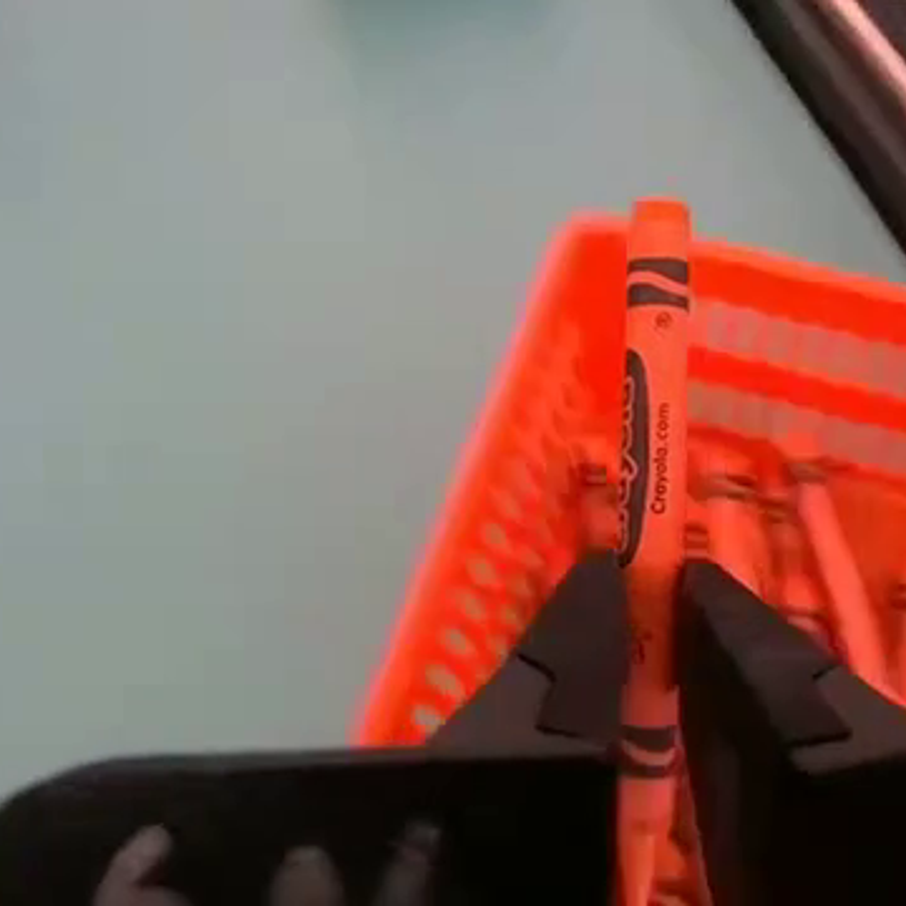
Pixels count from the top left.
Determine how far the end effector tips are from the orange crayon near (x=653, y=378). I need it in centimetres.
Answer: 3.0 cm.
